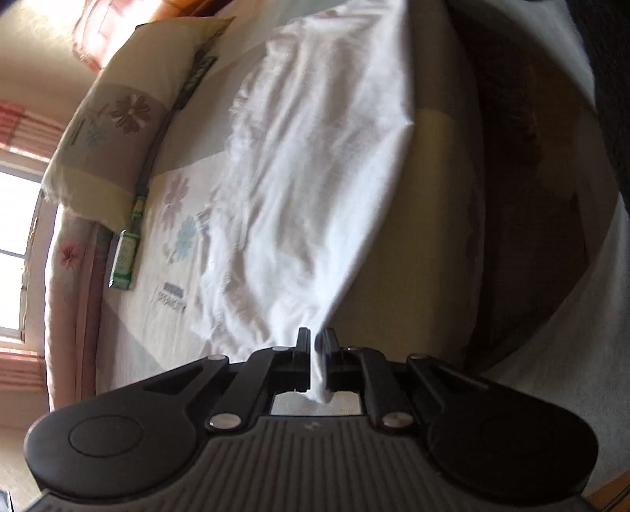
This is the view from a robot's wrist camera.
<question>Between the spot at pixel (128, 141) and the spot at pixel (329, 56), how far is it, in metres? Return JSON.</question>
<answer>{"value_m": 0.545}</answer>
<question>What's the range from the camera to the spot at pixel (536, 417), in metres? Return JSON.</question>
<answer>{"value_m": 0.049}</answer>
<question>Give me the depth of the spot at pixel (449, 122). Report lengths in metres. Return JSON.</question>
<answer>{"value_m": 0.202}</answer>
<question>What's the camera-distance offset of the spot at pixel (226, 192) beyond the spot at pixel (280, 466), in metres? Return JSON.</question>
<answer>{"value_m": 0.304}</answer>
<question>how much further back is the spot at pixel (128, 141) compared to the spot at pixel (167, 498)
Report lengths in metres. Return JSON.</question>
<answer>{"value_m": 0.526}</answer>
